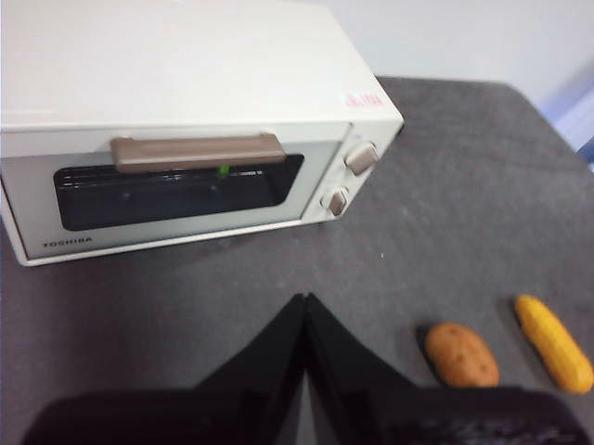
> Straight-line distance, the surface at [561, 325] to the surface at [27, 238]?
24.6 inches
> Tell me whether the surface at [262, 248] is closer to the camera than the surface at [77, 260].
no
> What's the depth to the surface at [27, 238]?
14.6 inches
